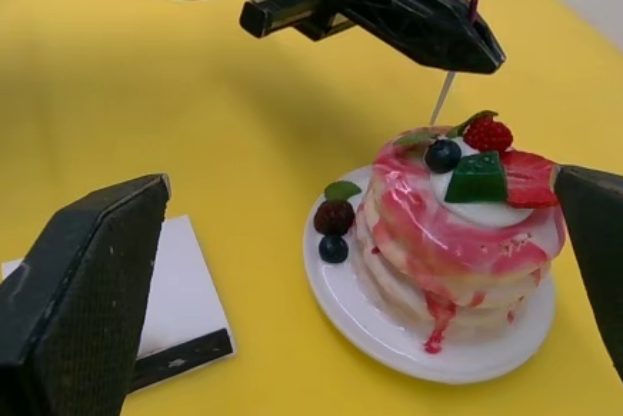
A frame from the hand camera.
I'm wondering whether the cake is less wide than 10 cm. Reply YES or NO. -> YES
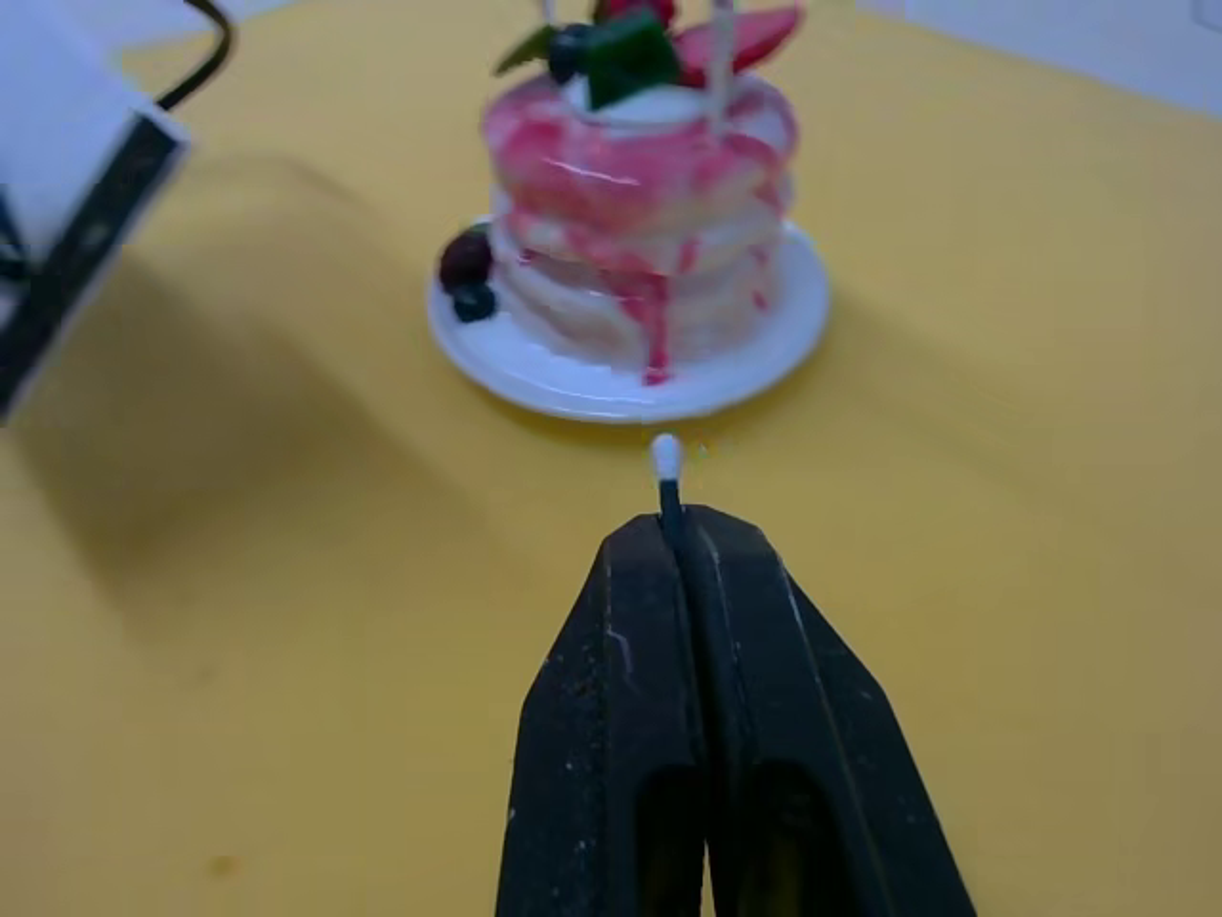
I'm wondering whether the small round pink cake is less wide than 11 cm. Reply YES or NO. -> YES
